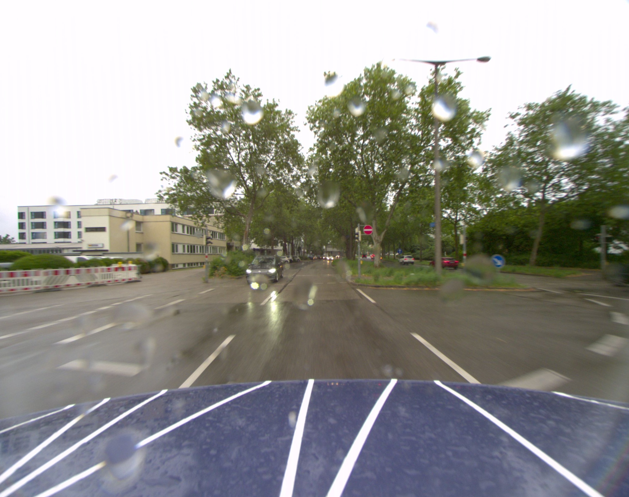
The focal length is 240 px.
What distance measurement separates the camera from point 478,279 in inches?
468

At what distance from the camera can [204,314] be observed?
7.18 m

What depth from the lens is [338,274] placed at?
19.8 m

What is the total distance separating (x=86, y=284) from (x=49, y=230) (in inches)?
3566

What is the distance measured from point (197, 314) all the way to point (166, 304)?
2611 mm

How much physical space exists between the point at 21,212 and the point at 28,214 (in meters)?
2.27

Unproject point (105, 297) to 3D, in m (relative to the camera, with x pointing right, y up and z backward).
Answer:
(-9.28, -2.19, -10.67)

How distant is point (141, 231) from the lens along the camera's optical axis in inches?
1252

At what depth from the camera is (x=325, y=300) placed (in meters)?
8.55

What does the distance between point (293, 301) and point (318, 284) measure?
4508 millimetres

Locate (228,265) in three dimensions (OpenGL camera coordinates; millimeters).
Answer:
(-6706, -1342, -18957)

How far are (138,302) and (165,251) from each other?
25.5 meters

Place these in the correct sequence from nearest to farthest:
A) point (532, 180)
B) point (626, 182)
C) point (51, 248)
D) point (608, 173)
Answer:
point (626, 182) → point (608, 173) → point (532, 180) → point (51, 248)

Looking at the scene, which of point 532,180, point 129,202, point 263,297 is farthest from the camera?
point 129,202

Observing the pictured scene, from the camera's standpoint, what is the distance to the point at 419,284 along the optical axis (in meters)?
11.1

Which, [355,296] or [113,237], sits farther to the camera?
[113,237]

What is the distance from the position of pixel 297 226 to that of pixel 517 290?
38828 mm

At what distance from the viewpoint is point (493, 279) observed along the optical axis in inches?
446

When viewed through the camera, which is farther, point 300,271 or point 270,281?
point 300,271

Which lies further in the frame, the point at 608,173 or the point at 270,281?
the point at 608,173

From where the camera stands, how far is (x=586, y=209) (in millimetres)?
22373

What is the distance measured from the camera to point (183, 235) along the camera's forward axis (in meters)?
34.6

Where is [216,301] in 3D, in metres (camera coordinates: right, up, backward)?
(-3.71, -2.01, -9.07)
